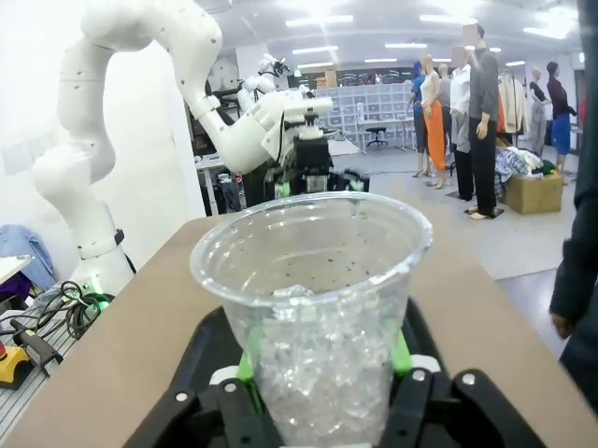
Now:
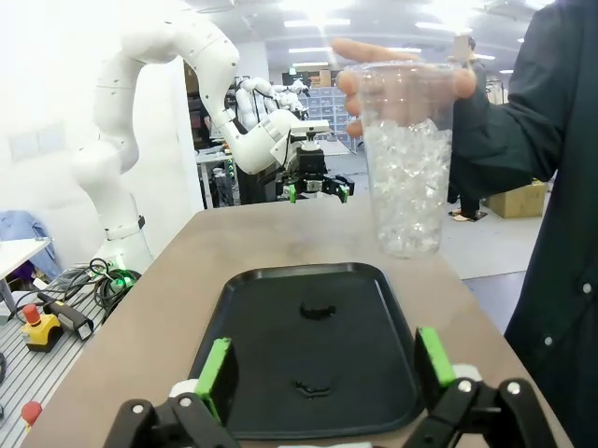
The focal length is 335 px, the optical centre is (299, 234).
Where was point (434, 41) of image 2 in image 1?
[439, 35]
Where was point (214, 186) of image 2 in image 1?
[220, 192]
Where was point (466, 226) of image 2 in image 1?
[484, 224]
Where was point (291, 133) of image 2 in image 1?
[284, 118]
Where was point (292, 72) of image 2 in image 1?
[297, 74]
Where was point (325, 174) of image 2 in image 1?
[331, 168]
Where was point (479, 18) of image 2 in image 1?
[485, 7]
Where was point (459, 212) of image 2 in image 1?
[475, 209]
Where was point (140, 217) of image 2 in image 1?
[118, 232]
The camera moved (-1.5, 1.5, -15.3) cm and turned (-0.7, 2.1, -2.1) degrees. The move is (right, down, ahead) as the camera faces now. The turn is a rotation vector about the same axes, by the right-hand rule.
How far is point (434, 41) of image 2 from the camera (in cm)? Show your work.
In image 1: (439, 35)
Lens distortion: too large to triangulate
Estimated depth ≈ 503.1 cm
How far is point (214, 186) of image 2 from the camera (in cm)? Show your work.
In image 1: (220, 192)
Lens distortion: small
Without the rotation = (220, 192) rotated by (0.7, -2.1, 2.1) degrees = (208, 184)
Shift in x = 208 − 214 = -6 px, too small to triangulate
Estimated depth ≈ 313.4 cm
